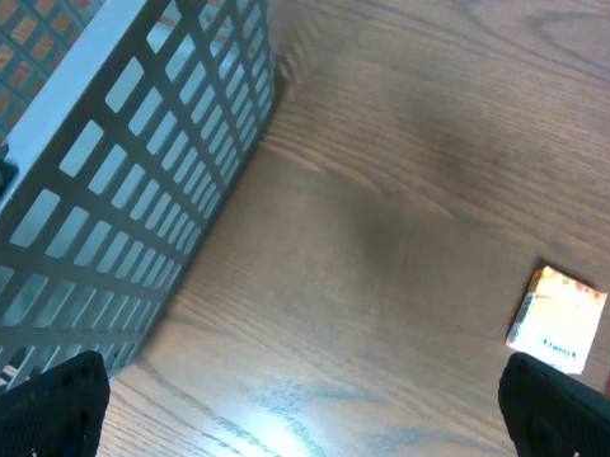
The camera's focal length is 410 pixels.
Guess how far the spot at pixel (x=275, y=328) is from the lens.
Approx. 383 millimetres.
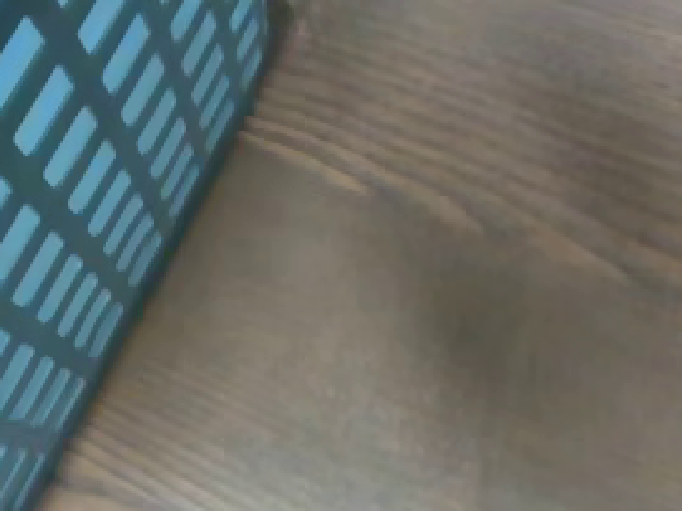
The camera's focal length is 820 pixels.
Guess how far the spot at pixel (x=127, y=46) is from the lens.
Approx. 267 millimetres.
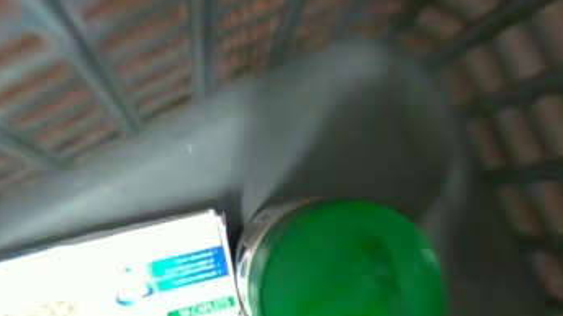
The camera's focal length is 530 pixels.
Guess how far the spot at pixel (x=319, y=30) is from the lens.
Approx. 223 millimetres.
